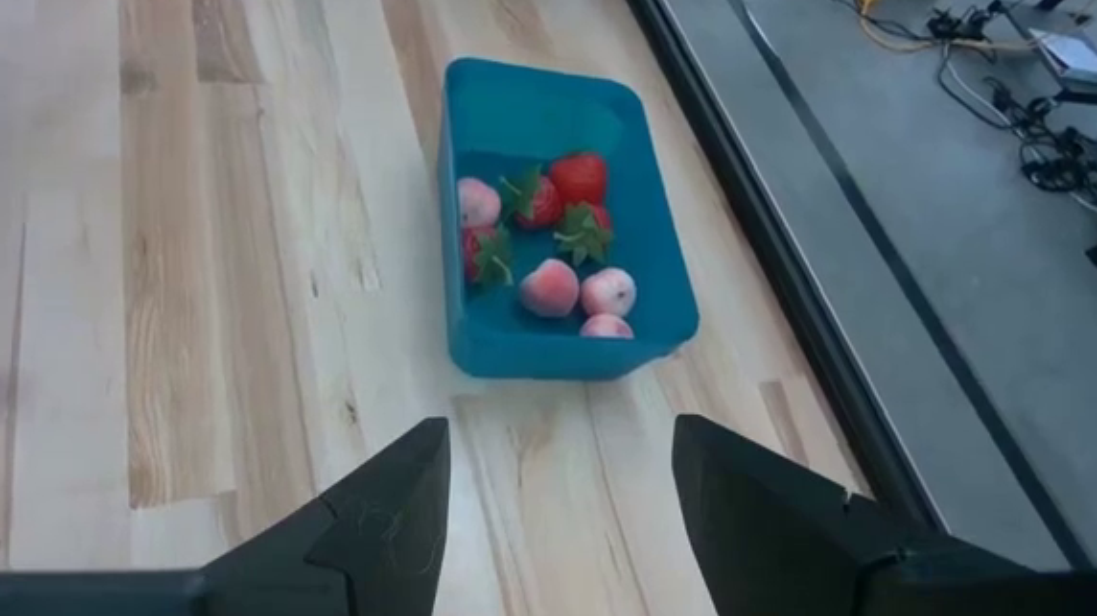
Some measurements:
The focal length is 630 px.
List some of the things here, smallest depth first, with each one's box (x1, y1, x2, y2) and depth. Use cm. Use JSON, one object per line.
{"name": "pink peach", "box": [520, 259, 579, 319], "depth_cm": 35.5}
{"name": "pink peach", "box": [579, 313, 633, 340], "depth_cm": 35.5}
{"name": "red strawberry", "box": [462, 226, 514, 284], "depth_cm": 35.8}
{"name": "pink peach", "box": [581, 269, 637, 317], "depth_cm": 36.3}
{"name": "pink peach", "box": [456, 177, 501, 228], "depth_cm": 36.9}
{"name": "red strawberry", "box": [554, 203, 614, 267], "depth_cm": 38.2}
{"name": "red strawberry", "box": [502, 167, 564, 230], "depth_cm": 38.6}
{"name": "red strawberry", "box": [550, 152, 608, 205], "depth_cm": 39.6}
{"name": "teal plastic bin", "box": [439, 58, 698, 380], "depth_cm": 39.8}

